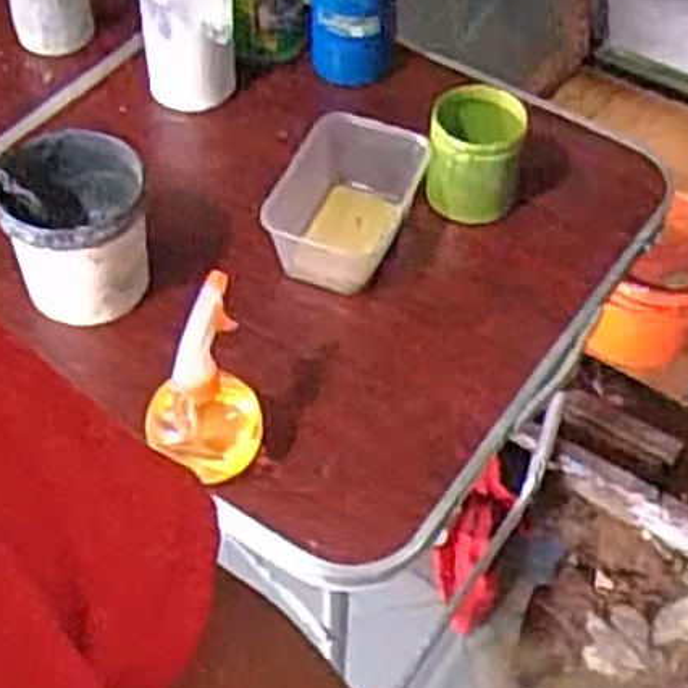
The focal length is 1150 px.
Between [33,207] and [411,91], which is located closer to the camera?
[33,207]

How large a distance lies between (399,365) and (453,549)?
661 mm

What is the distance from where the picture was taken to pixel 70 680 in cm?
31.8

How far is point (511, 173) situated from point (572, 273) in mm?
111

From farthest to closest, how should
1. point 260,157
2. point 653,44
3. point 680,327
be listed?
1. point 653,44
2. point 680,327
3. point 260,157

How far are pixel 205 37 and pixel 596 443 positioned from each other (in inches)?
32.18

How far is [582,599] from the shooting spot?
1615 millimetres

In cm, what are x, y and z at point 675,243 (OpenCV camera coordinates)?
(46.2, -14.0, 159.8)

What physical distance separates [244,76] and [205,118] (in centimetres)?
10.7

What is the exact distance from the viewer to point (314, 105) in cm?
120.8

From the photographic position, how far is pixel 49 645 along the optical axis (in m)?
0.31

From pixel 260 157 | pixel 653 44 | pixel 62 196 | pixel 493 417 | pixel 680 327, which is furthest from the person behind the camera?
pixel 653 44

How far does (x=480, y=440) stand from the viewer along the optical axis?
36.08 inches

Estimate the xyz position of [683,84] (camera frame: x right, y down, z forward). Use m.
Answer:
(0.593, -0.452, 2.005)

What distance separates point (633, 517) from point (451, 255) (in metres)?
0.70

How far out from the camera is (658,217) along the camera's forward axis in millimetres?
1113

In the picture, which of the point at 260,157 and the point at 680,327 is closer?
the point at 260,157

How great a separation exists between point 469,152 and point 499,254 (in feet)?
0.38

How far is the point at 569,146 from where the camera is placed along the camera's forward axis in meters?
1.16

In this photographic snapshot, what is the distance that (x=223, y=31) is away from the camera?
1138 mm

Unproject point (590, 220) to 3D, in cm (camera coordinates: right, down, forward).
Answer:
(24.4, -12.2, 113.9)

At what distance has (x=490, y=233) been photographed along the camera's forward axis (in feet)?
3.70

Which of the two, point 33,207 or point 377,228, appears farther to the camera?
point 377,228
